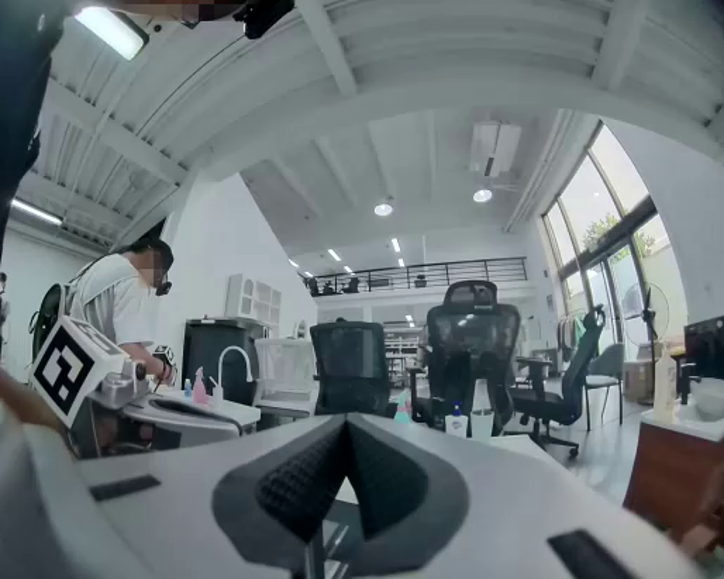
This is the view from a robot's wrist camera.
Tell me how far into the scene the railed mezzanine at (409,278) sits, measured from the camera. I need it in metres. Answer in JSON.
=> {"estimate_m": 6.322}
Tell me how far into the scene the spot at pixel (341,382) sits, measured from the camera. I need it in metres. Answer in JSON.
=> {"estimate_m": 1.235}
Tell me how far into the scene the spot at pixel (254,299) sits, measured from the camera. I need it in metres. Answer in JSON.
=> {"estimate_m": 2.969}
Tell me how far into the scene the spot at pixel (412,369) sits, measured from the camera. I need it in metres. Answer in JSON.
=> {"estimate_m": 1.236}
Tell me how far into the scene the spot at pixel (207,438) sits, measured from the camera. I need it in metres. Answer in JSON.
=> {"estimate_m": 0.129}
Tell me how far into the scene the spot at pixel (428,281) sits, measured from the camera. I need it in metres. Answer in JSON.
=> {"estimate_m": 6.176}
